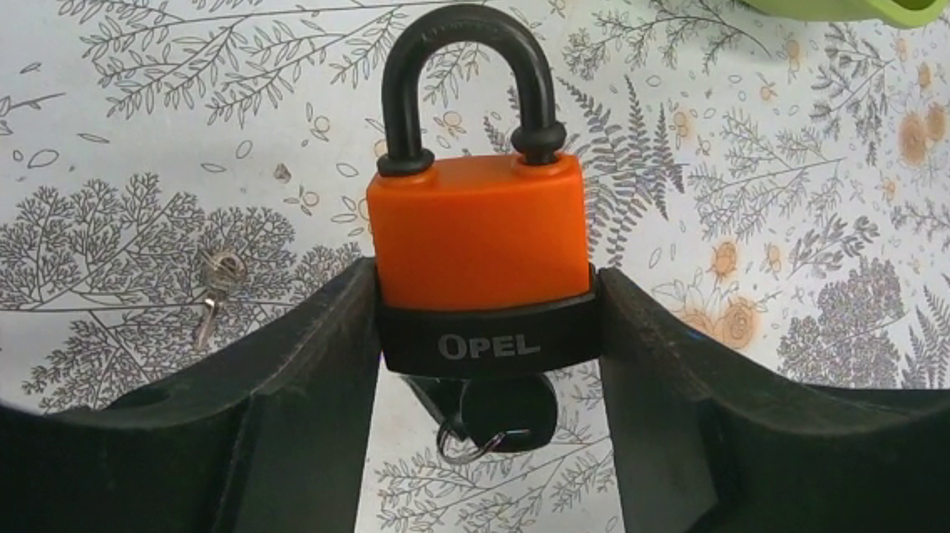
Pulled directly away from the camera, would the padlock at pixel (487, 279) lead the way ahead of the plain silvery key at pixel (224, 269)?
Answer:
no
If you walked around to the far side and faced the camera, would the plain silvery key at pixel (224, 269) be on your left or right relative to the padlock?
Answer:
right
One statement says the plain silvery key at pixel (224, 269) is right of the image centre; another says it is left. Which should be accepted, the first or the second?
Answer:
the second
